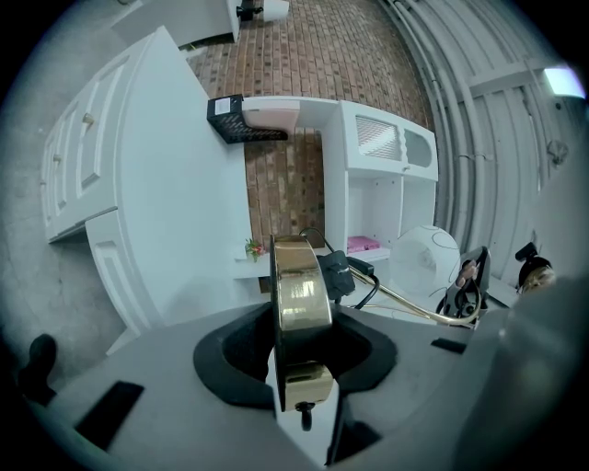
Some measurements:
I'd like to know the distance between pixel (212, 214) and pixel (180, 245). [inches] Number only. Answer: 7.9
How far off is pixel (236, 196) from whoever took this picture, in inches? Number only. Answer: 26.5
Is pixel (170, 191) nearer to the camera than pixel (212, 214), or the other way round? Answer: pixel (170, 191)
